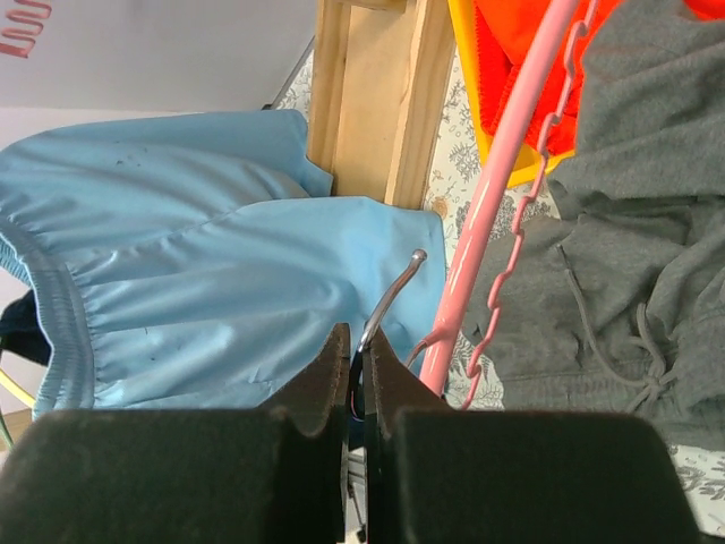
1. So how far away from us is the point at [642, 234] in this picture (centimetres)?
~29.2 centimetres
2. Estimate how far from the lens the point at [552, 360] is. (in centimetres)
~38.4 centimetres
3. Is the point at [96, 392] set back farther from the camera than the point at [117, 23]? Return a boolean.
false
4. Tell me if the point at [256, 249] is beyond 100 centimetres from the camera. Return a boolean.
false
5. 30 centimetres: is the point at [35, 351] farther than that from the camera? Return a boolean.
true
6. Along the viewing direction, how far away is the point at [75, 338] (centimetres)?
~42.9 centimetres
